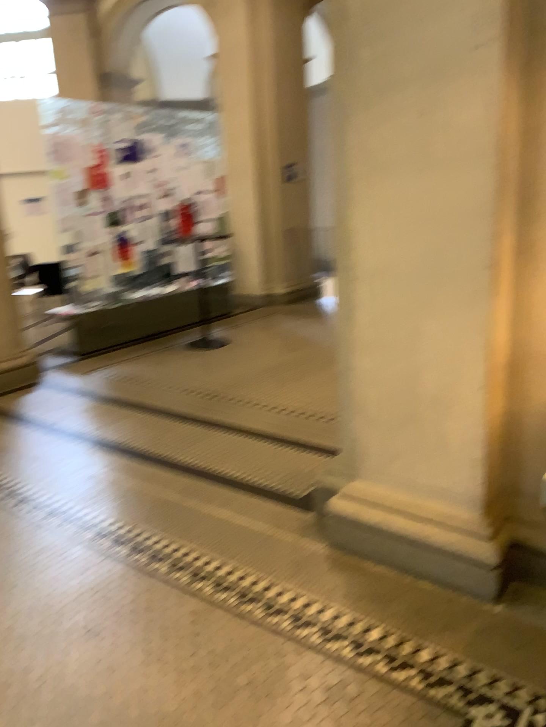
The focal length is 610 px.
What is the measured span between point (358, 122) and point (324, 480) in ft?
5.63

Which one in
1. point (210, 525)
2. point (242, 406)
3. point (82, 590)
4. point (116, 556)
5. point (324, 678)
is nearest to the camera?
point (324, 678)

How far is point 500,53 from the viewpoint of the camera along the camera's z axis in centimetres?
186

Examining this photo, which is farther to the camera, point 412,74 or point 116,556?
point 116,556

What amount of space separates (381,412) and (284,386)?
2.50 m

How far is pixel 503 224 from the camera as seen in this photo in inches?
81.4

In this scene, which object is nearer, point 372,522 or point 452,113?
point 452,113

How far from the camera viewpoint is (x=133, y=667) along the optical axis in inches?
79.2

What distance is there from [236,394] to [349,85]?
9.58ft

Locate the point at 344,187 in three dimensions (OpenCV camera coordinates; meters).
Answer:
(0.26, -0.64, 2.25)

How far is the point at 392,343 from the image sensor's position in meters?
2.29

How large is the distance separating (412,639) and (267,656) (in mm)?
497

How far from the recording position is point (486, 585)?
2215 mm

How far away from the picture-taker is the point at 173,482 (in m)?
3.31

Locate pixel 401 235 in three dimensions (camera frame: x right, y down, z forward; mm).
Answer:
(449, -446, 2156)

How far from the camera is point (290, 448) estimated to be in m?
3.64

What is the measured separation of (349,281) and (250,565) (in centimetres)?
124

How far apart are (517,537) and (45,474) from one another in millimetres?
2525

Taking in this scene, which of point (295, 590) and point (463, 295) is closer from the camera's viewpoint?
point (463, 295)

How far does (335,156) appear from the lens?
88.8 inches

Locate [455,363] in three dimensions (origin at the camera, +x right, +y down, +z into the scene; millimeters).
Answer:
(641, 8, 2156)

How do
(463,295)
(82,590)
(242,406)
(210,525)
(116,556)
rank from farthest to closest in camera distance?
(242,406)
(210,525)
(116,556)
(82,590)
(463,295)

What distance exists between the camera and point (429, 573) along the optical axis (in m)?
2.34
